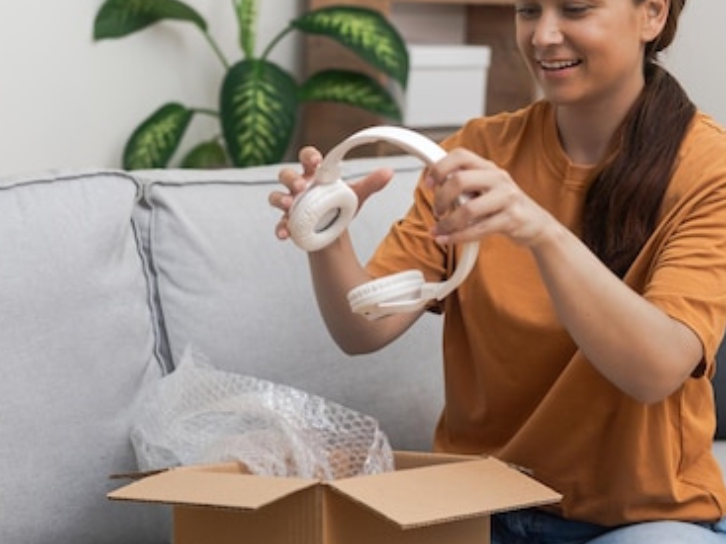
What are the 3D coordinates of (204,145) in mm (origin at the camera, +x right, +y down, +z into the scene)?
(-379, -303, 3835)

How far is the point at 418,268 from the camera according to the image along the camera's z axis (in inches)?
73.3

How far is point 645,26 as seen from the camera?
5.84 feet

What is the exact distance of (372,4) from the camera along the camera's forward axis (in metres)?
4.06

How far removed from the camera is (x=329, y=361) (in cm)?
209

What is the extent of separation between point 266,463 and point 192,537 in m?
0.11

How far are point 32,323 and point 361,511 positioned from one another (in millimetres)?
526

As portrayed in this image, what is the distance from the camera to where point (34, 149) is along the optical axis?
3657 millimetres

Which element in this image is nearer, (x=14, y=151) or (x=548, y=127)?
(x=548, y=127)

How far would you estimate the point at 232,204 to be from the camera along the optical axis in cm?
210

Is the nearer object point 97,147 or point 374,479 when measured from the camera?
point 374,479

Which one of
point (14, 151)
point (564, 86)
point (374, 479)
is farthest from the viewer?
point (14, 151)

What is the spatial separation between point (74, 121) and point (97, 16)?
0.25 meters

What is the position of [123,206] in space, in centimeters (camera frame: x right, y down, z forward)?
(-30, -8, 198)

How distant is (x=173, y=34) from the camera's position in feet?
12.9

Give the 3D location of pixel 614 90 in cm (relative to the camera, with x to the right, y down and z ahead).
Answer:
(28, -20, 179)

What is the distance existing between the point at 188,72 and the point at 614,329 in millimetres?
2581

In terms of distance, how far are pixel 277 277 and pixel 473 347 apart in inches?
14.3

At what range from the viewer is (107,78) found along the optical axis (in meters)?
3.78

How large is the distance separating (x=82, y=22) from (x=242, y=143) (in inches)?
18.4

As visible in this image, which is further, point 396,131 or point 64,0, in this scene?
point 64,0

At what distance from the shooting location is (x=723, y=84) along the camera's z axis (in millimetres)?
4376

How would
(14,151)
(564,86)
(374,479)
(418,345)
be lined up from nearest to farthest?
(374,479), (564,86), (418,345), (14,151)
